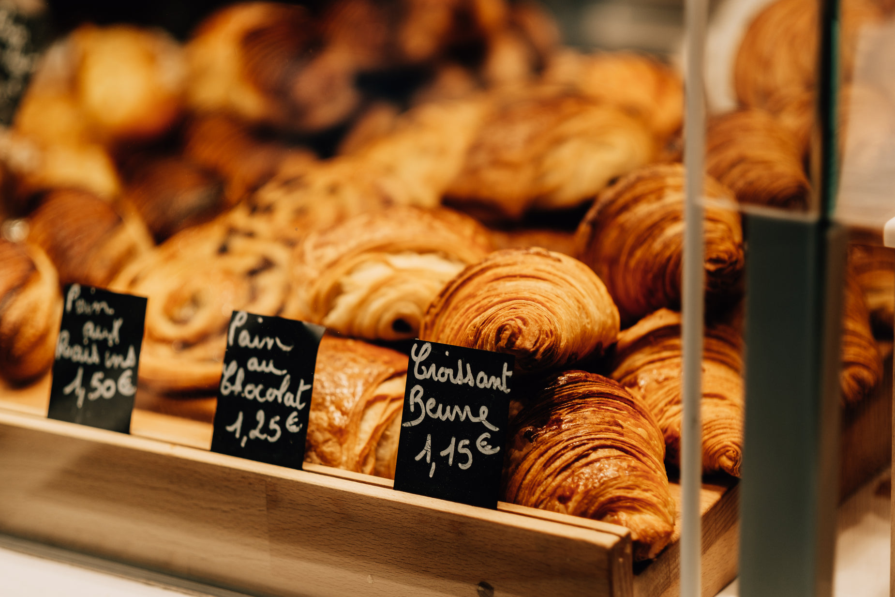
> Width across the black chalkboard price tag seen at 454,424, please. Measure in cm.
4.7
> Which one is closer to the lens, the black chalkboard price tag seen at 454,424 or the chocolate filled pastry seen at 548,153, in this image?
black chalkboard price tag
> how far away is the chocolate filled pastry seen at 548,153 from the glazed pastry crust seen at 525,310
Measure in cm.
17.6
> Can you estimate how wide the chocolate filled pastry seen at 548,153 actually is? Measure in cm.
7.0
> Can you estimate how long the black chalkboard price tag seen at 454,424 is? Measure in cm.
6.9
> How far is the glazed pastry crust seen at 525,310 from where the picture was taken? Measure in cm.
54.7
